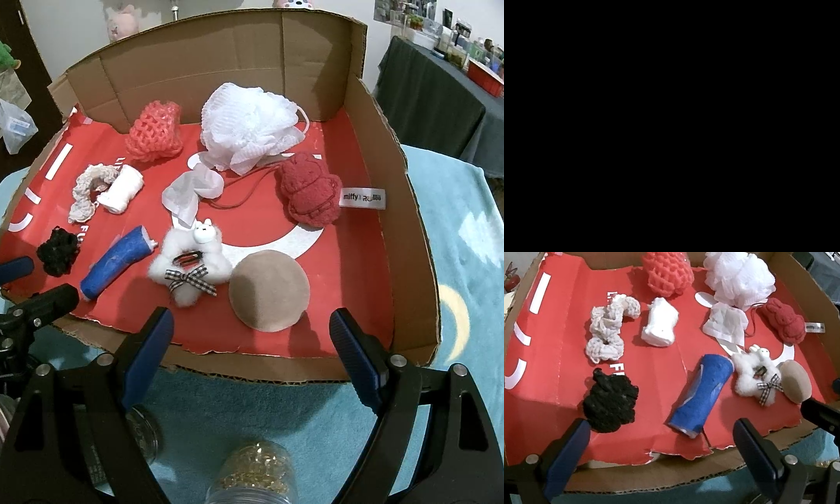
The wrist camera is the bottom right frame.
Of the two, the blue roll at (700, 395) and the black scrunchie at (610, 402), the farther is the blue roll.
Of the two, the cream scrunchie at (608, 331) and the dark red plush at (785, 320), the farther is the dark red plush.
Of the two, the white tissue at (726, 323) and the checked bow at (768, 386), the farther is the white tissue.
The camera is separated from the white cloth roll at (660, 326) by 16.9 cm.
